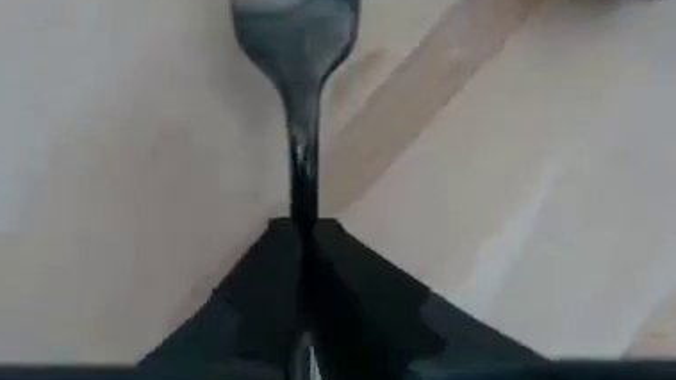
Prompt: In this picture, how far from the camera is the surface at (70, 33)? Round it.
Response: It's roughly 5 inches from the lens.

Prompt: Along the camera's depth axis, how much farther is the surface at (643, 136) than the surface at (341, 257)? Round it.
Response: Around 3 inches deeper.

Prompt: Say the depth of the surface at (352, 188). Round it.
Response: That's 5 inches.

Prompt: distance from camera to the surface at (484, 118)? Round it.
Response: It's about 6 inches away.

Prompt: In this picture, how far from the camera is the surface at (559, 136)? Round it.
Response: About 6 inches from the camera.

Prompt: Tell me the distance between the camera and the surface at (484, 84). Round it.
Response: Roughly 6 inches from the viewpoint.

